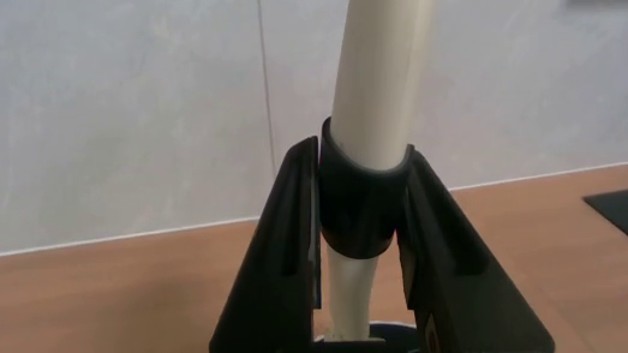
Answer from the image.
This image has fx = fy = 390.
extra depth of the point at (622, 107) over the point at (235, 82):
6.4 inches
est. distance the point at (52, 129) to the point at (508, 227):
24.2 inches
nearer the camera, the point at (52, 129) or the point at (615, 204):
The point at (52, 129)
